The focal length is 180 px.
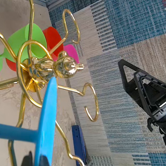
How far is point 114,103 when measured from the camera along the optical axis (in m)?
0.85

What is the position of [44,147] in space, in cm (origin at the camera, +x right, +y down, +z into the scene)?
(-2.1, 3.2, 9.9)

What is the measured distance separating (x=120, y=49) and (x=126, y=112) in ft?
0.81

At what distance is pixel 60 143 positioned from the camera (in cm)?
71.6

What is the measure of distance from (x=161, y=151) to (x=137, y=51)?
36.6cm

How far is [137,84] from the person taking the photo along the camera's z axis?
41.0 centimetres

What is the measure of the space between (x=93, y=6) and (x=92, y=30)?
10.1cm

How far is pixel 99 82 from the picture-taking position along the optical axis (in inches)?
33.95

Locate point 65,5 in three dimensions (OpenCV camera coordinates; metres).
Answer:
(-0.089, -0.361, 0.877)

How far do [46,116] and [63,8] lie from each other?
0.87 metres

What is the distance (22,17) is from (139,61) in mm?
490

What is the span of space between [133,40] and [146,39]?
1.76 inches

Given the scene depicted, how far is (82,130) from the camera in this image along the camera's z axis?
92.7 centimetres

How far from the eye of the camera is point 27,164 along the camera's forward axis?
0.08 metres

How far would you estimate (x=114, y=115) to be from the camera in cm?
85.8

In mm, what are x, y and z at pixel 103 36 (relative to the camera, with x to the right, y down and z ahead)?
(83, -195, 828)

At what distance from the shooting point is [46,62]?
181 mm

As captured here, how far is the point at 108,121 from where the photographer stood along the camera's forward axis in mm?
872
